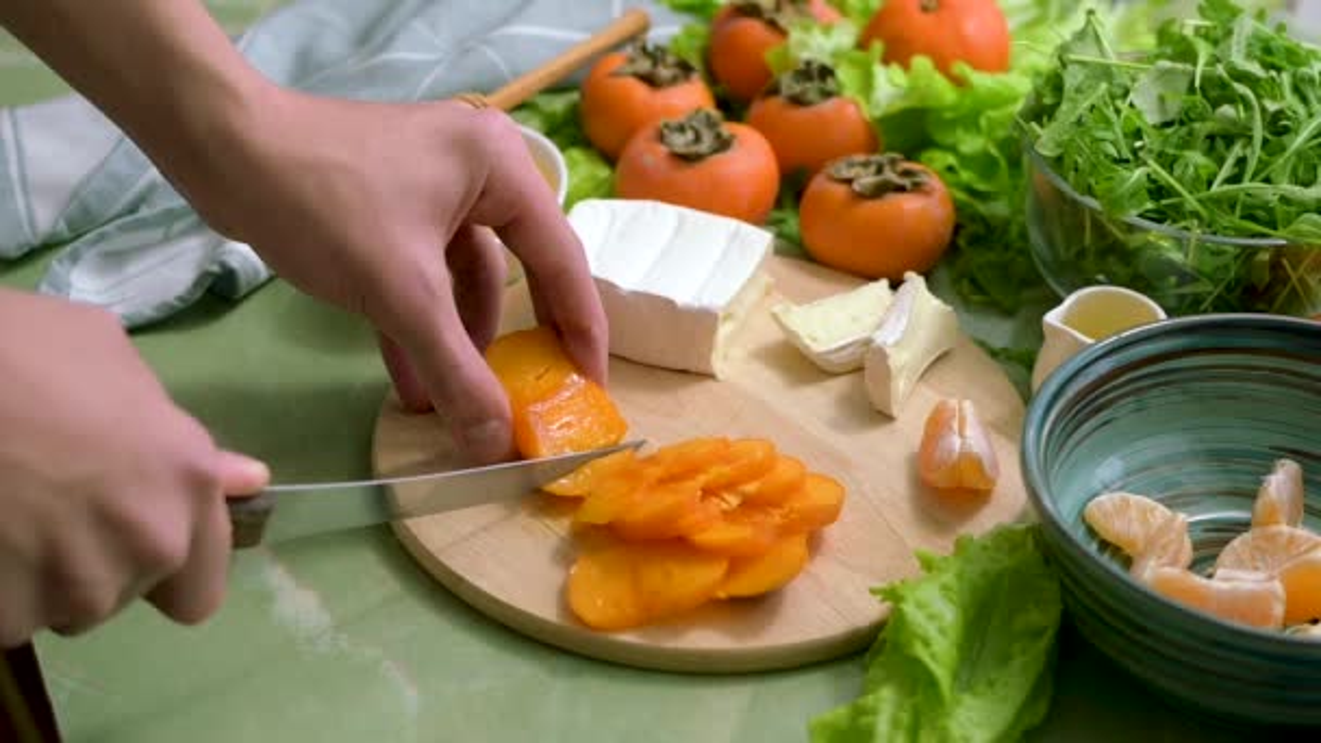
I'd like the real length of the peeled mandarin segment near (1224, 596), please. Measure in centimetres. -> 4.5 centimetres, roughly.
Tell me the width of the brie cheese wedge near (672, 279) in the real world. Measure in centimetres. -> The brie cheese wedge near (672, 279): about 6.8 centimetres.
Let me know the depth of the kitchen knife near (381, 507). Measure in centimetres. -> Roughly 80.5 centimetres.
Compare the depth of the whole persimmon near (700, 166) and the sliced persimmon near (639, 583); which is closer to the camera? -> I'd say the sliced persimmon.
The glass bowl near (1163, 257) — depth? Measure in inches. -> Its depth is about 35.8 inches.
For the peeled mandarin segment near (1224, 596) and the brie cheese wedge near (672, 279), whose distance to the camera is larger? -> The farther one is the brie cheese wedge.
